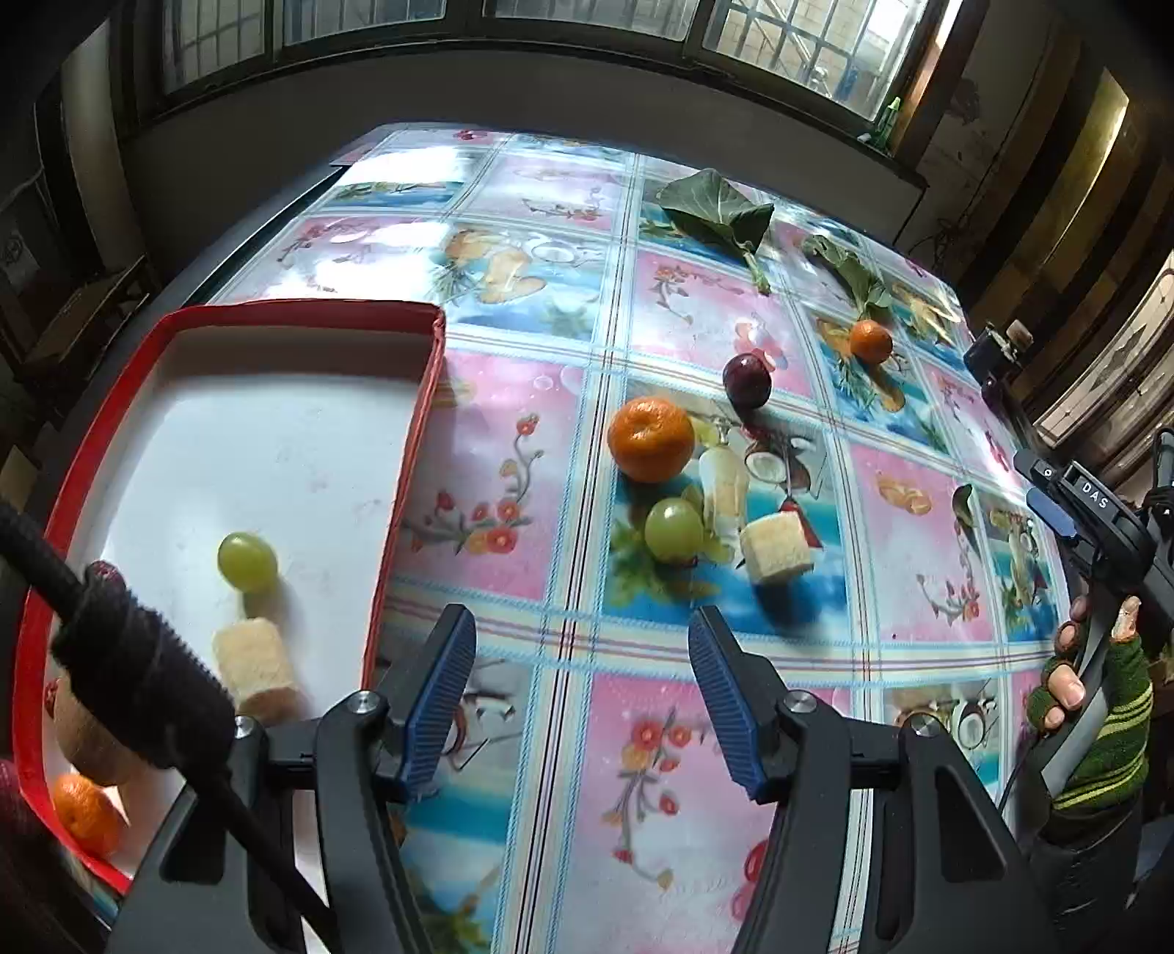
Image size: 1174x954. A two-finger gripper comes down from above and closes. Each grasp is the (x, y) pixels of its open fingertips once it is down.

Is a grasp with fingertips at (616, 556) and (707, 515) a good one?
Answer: Yes

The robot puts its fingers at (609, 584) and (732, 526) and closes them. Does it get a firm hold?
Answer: No

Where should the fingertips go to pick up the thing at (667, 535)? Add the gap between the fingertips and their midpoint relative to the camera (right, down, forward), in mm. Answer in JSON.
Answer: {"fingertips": [[624, 504], [710, 575]], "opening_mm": 47, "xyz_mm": [35, 18, 185]}

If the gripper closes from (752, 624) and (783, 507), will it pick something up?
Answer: Yes

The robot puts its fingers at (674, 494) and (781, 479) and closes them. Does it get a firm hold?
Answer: No

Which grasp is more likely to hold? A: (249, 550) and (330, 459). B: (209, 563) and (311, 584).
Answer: B

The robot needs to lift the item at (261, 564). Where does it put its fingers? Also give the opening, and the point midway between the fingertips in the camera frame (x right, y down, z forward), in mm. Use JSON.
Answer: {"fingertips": [[229, 617], [286, 528]], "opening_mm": 45, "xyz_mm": [-129, 30, 144]}

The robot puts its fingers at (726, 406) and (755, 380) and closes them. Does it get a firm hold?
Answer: Yes

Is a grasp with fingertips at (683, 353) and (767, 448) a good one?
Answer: No

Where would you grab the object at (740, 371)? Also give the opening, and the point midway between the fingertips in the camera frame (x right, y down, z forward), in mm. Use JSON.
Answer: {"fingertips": [[704, 346], [784, 439]], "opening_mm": 73, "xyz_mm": [90, -59, 238]}

